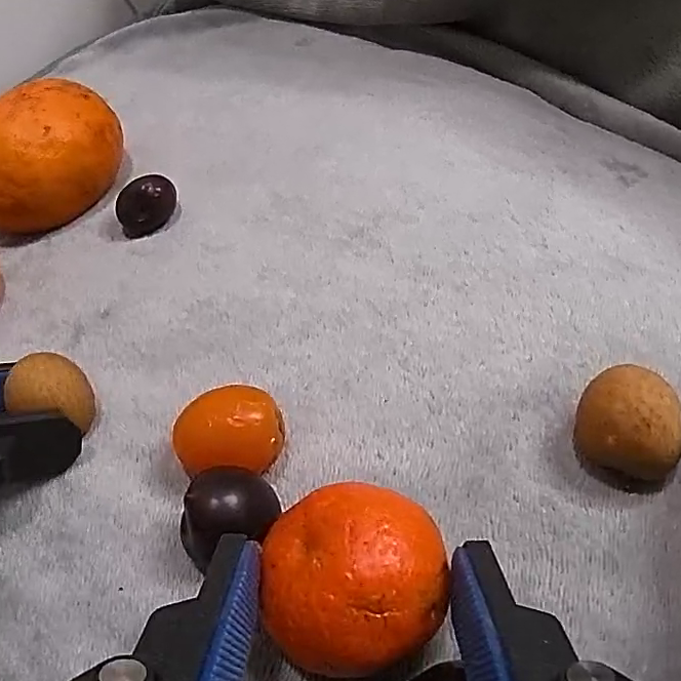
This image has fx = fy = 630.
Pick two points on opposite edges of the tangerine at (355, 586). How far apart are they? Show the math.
Physical span ≈ 3.8 cm
Edges: (355, 482), (355, 677)
Span in the image = 677 − 482 = 195 px
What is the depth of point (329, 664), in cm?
11.2
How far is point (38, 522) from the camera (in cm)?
15.4
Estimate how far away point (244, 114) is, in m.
0.27
